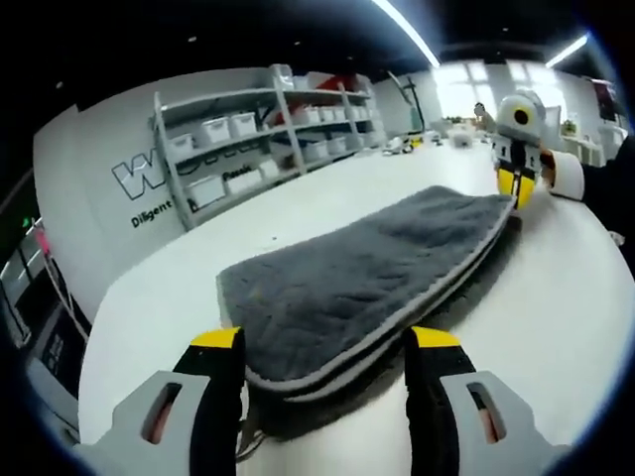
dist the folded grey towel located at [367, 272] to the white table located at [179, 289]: 33 centimeters
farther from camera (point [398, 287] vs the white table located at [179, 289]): The white table located at [179, 289]
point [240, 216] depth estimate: 68 centimeters
